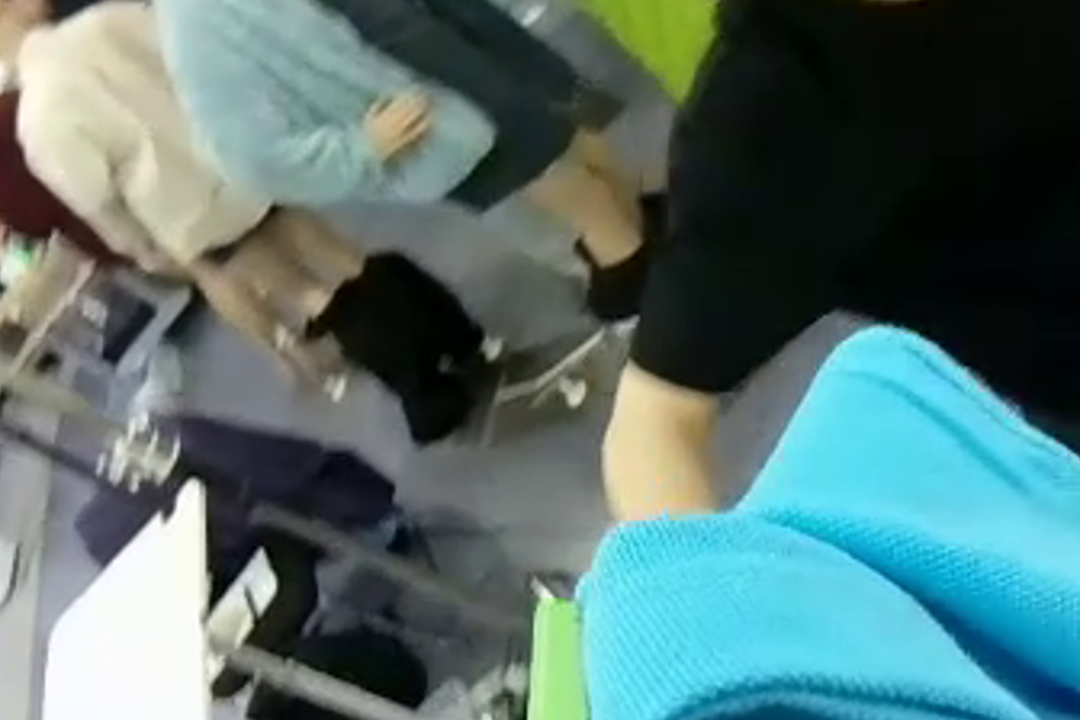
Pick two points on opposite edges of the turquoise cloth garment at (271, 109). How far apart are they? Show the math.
True size ≈ 30.6 cm
Edge pixels: (227, 174), (335, 18)
Apparent size = √((335 - 227)² + (174 - 18)²) = 190 px
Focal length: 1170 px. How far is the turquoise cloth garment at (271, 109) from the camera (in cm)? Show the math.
Depth = focal length · true size / apparent size = 1170 · 30.6 / 190 = 188.4 cm
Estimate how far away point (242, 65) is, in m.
1.77
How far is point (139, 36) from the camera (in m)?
2.60
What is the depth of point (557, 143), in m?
2.03
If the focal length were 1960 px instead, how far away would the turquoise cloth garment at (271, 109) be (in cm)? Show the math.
Depth = focal length · true size / apparent size = 1960 · 30.6 / 190 = 315.7 cm
